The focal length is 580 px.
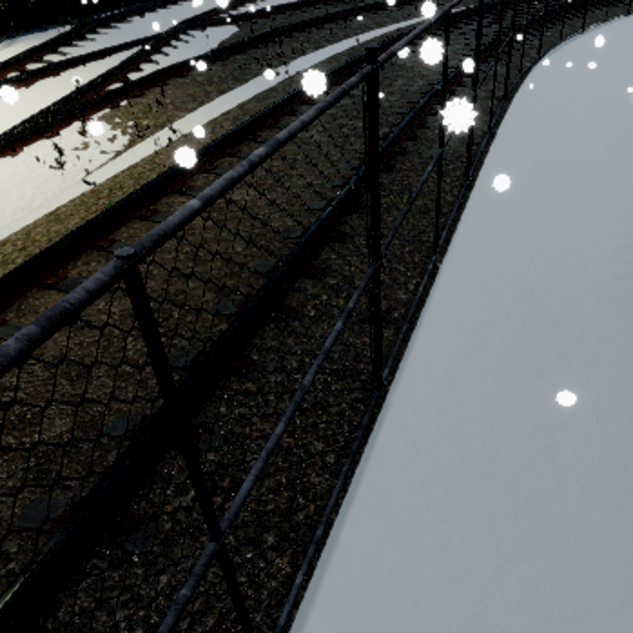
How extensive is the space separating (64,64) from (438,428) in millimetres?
11475

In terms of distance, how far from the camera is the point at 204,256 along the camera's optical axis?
5.84m

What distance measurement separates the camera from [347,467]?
11.4 feet

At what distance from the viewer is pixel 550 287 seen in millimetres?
5237

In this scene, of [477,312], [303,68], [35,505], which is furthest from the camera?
[303,68]

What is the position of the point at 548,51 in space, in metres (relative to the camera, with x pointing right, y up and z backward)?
(5.48, 6.09, -13.79)

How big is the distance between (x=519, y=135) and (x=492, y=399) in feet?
20.9

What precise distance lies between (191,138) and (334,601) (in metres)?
7.67

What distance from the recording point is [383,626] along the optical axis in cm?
266

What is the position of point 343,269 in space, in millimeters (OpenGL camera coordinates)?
(282, 404, -5442)

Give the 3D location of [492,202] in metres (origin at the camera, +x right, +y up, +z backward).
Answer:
(2.12, 1.34, -6.91)

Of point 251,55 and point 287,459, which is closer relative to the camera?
point 287,459

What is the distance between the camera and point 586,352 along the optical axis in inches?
179

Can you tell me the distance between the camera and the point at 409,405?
400 cm

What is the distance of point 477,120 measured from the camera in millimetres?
9377

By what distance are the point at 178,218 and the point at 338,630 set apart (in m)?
2.13

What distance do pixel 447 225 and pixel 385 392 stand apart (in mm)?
2744

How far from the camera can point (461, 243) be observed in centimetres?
605

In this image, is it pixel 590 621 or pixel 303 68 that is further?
pixel 303 68

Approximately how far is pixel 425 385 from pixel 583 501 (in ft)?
4.50

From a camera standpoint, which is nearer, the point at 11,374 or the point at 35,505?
the point at 35,505

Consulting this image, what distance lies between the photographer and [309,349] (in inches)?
176

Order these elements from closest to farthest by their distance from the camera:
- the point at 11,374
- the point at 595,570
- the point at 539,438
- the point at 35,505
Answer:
the point at 595,570 < the point at 35,505 < the point at 539,438 < the point at 11,374
